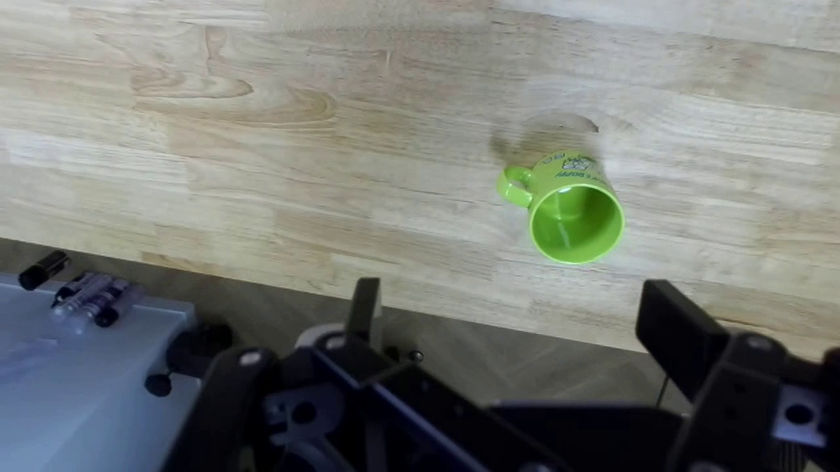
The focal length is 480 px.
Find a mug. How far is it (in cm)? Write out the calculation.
Pixel: (585, 204)
Edge pixels: (538, 162), (602, 255)
Size in pixels = √((602 - 538)² + (255 - 162)²) = 113 px
Real size ≈ 11.5 cm
Depth = focal length × real size / size in pixels = 480 × 11.5 / 113 = 48.8 cm
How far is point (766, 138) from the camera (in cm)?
47.4
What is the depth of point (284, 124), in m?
0.542
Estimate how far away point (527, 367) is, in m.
1.594
